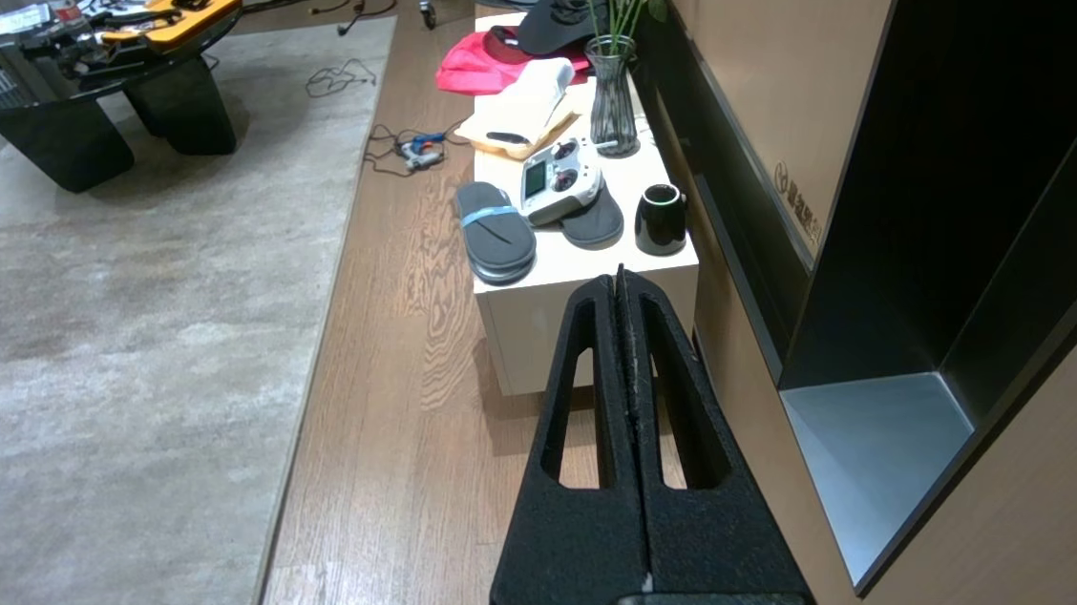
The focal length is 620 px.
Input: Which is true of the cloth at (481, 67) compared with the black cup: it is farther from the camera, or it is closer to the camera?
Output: farther
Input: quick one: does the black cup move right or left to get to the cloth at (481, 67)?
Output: left
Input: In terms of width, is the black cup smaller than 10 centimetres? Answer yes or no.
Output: yes
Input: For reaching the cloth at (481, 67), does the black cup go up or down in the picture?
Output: up
